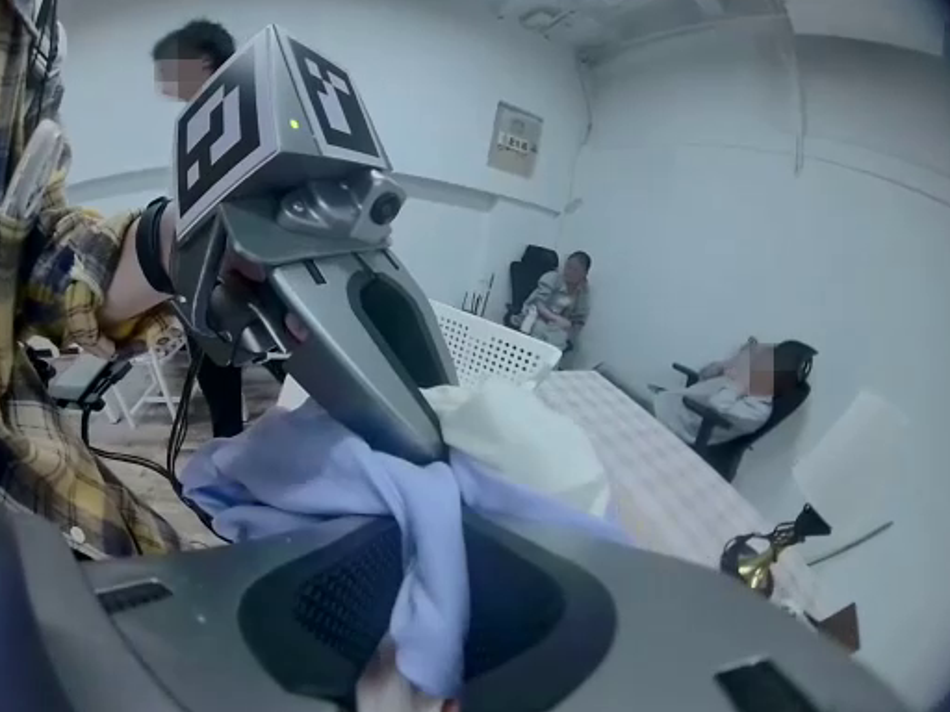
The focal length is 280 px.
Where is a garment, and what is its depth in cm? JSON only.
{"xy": [553, 293], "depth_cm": 175.1}
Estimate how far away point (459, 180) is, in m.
1.614
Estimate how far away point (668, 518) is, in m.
0.382
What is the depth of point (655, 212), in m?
1.338
